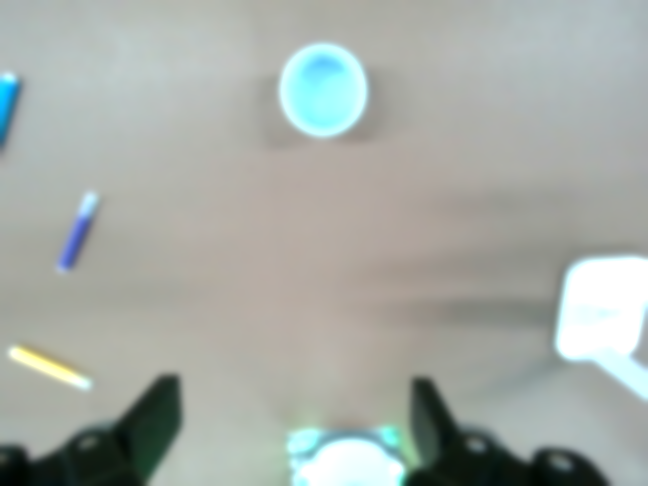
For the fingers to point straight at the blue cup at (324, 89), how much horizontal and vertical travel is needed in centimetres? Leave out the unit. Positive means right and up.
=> [+1.2, +21.7]
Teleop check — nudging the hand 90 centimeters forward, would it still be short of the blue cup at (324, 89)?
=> nope
